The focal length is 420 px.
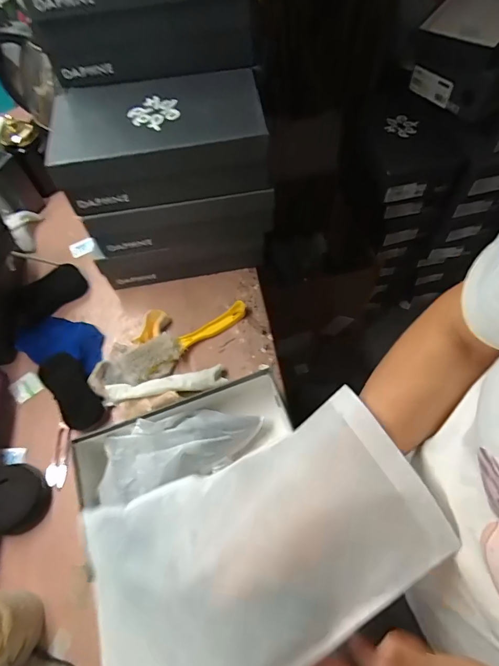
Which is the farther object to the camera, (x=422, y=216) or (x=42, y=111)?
(x=422, y=216)

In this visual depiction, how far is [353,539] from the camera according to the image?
1.072 feet

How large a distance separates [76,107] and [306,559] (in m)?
0.646

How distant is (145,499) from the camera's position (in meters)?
0.423

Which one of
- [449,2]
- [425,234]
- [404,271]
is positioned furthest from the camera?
[404,271]

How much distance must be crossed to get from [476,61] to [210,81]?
1.837ft

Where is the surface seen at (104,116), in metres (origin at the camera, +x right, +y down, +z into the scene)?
(-0.204, -0.304, 0.583)

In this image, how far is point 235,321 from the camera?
2.428ft

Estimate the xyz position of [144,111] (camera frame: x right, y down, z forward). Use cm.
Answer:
(-14.6, -30.8, 57.7)

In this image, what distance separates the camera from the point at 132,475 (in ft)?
1.845

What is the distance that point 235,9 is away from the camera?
0.589 meters

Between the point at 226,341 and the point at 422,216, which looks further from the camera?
the point at 422,216

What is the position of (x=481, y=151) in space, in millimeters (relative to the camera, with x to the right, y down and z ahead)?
(544, -425, 973)

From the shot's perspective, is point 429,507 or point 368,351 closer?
point 429,507

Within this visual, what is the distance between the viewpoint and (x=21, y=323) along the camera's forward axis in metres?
0.739

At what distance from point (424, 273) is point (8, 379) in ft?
4.125

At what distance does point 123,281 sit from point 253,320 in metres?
0.254

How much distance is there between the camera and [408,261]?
4.337 ft

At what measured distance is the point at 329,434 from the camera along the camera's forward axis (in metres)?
0.347

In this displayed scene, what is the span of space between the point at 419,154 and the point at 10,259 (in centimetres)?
93.1

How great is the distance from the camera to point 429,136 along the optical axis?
3.214ft

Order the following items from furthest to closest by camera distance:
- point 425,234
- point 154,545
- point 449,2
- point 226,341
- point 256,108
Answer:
point 425,234
point 449,2
point 226,341
point 256,108
point 154,545

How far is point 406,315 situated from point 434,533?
129.8cm
